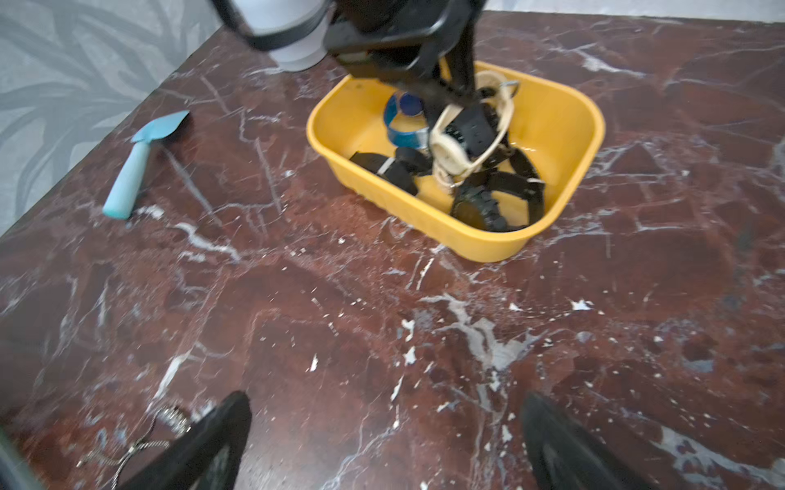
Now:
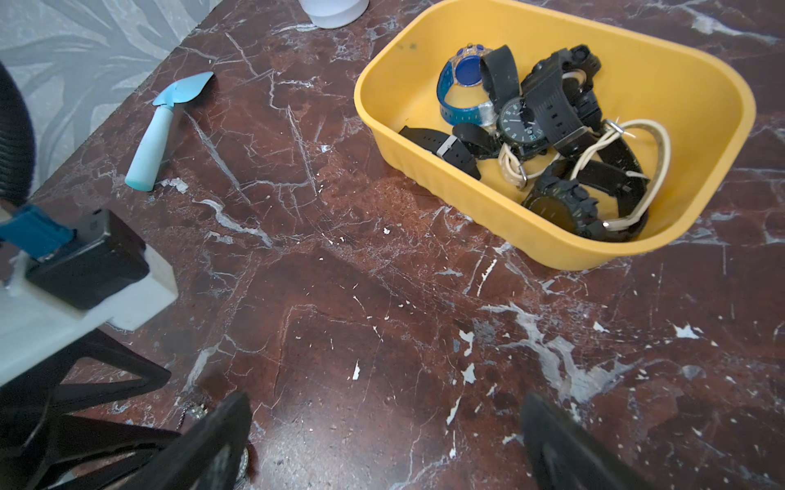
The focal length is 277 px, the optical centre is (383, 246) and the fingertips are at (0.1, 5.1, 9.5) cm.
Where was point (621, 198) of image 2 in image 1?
[530, 200]
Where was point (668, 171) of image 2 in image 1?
[558, 177]
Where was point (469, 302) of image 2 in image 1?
[411, 296]
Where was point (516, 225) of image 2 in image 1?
[438, 226]
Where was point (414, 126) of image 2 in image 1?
[364, 151]
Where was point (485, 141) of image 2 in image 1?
[421, 161]
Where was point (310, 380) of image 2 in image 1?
[273, 375]
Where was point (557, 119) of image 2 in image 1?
[478, 138]
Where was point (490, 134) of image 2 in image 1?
[424, 155]
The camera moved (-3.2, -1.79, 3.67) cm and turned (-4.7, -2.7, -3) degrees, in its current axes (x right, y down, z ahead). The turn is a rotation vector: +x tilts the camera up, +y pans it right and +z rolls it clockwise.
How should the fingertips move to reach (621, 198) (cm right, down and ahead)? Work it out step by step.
Same point in image 1: (530, 200)
Lens distortion: small
Corrected for the turn = (530, 200) rotated by (4.7, 2.7, 3) degrees = (553, 183)
Parallax in x = 553 − 621 = -68 px
Pixels from centre = 553 − 383 = 170 px
Depth = (focal length × move right − pixels from centre × move ahead) / parallax = (277 × (-3.2) − 170 × 3.67) / (-68) = (-886.4 − 623.9) / (-68) = -1510.3 / (-68) = 22.2 cm
Right of the camera ≈ 19.2 cm
Down from the camera ≈ -3.6 cm
From the fingertips = (right, down, depth) − fingertips = (19.2, -3.6, 22.2) − (0.1, 5.1, 9.5) = (19.1, -8.7, 12.7) cm
Is that point where the fingertips would close? no
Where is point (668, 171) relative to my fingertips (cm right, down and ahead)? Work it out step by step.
Same point in image 1: (558, 177)
Lens distortion: small
Corrected for the turn = (558, 177) rotated by (4.7, 2.7, 3) degrees = (586, 160)
Parallax in x = 586 − 668 = -82 px
Pixels from centre = 586 − 383 = 203 px
Depth = (focal length × move right − pixels from centre × move ahead) / parallax = (277 × (-3.2) − 203 × 3.67) / (-82) = (-886.4 − 745.01) / (-82) = -1631.41 / (-82) = 19.9 cm
Right of the camera ≈ 20.6 cm
Down from the camera ≈ -5.1 cm
From the fingertips = (right, down, depth) − fingertips = (20.6, -5.1, 19.9) − (0.1, 5.1, 9.5) = (20.5, -10.2, 10.4) cm
Is that point where the fingertips would close? no
